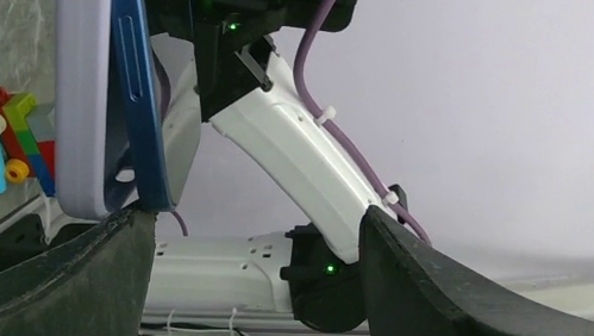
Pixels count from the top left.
[request] Is point column 199, row 41 nearer to the point the photo was taken from than point column 554, row 41?
(A) No
(B) Yes
[reply] (B) Yes
[request] Say how far point column 452, row 112 is from point column 202, row 70.
(A) 107.8 centimetres
(B) 53.0 centimetres
[reply] (B) 53.0 centimetres
[request] Report the point-to-point distance between point column 554, row 41 and point column 199, row 41.
(A) 40.0 centimetres
(B) 59.1 centimetres
(C) 87.4 centimetres
[reply] (B) 59.1 centimetres
[request] What's the range from the camera to point column 6, row 290?
(A) 31.0 centimetres
(B) 4.1 centimetres
(C) 15.8 centimetres
(D) 8.1 centimetres
[reply] (D) 8.1 centimetres
